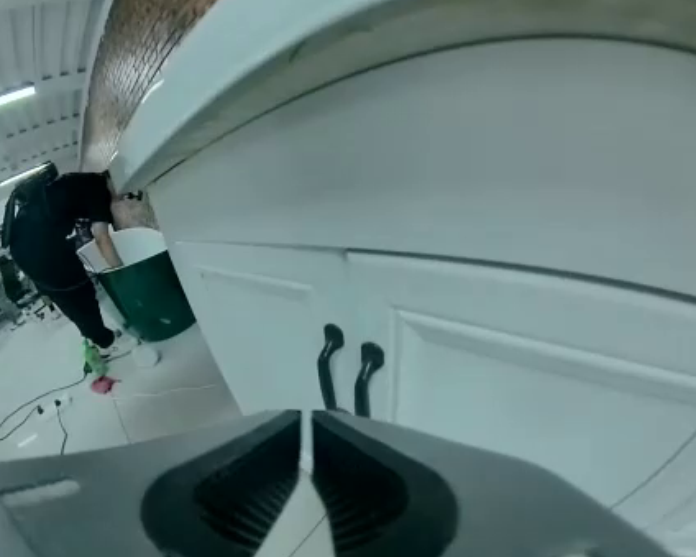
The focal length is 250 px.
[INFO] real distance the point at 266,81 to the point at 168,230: 313 mm
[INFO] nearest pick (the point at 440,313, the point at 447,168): The point at 447,168
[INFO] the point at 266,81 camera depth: 90 mm
